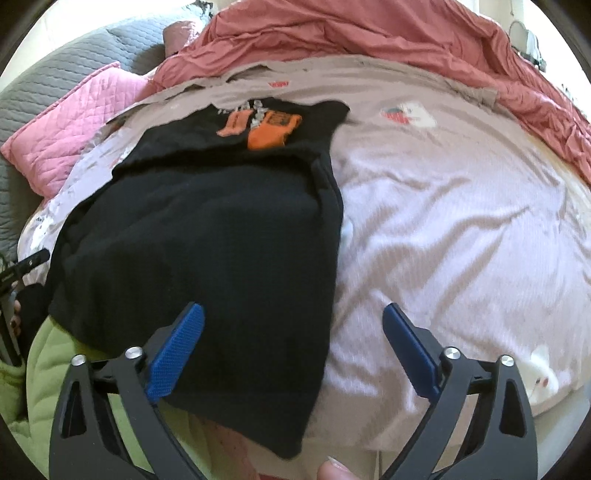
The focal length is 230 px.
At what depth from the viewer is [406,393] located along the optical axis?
0.106 metres

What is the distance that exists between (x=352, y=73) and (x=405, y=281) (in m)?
0.509

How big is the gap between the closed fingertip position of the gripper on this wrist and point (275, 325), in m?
0.022

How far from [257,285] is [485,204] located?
23.8cm

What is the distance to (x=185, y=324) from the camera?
92mm

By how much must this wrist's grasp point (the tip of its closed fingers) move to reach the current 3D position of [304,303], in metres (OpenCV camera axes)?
(0.006, 0.002, 0.010)

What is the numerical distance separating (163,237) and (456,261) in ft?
0.823

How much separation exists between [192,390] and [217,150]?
0.261m

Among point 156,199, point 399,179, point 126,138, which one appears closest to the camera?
point 399,179

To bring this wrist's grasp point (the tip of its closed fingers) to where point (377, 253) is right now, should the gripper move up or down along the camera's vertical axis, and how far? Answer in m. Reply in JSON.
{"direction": "up", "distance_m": 0.029}

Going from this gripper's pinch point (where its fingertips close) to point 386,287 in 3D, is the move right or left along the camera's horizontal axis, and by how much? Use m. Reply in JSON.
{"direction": "right", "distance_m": 0.061}

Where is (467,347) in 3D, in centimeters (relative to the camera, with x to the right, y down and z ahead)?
(11.9, 7.2, 10.9)

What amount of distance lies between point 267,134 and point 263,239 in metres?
0.162

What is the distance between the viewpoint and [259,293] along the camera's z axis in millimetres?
149

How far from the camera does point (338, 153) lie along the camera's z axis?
0.244m

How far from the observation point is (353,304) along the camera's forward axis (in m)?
0.140

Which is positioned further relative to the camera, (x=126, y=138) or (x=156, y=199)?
(x=126, y=138)

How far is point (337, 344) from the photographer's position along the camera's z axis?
0.431ft

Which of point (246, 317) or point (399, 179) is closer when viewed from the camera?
point (246, 317)

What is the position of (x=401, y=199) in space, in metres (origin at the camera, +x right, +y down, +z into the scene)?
(0.098, -0.039, 0.187)

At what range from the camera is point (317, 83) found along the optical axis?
15.60 inches

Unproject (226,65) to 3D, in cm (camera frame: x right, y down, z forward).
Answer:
(-20.6, -54.3, 51.4)

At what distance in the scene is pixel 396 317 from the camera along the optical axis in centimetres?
9.5

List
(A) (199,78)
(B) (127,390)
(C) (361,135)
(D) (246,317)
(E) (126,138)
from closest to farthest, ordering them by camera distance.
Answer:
1. (B) (127,390)
2. (D) (246,317)
3. (C) (361,135)
4. (E) (126,138)
5. (A) (199,78)

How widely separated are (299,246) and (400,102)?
35.1 cm

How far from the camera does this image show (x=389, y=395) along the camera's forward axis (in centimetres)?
10.8

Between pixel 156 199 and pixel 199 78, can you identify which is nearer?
pixel 156 199
